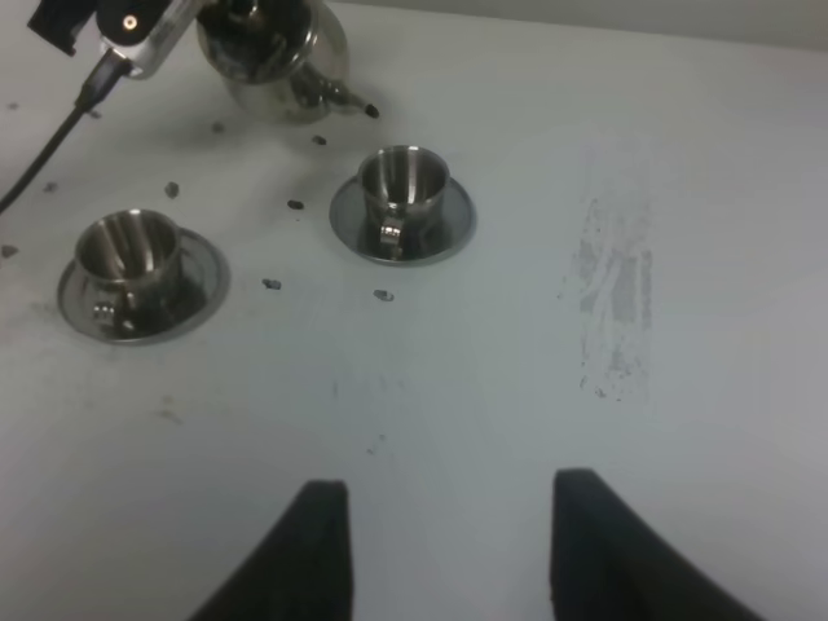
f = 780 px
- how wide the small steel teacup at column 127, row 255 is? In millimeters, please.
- The small steel teacup at column 127, row 255 measures 51 millimeters across.
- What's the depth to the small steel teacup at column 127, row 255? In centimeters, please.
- Seen from the camera, the small steel teacup at column 127, row 255 lies at a depth of 46.7 centimeters.
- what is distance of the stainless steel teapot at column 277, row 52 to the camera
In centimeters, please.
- The z-distance from the camera to the stainless steel teapot at column 277, row 52 is 42.2 centimeters.
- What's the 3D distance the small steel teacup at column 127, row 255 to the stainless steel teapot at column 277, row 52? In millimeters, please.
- A straight line from the small steel teacup at column 127, row 255 to the stainless steel teapot at column 277, row 52 would be 151 millimeters long.
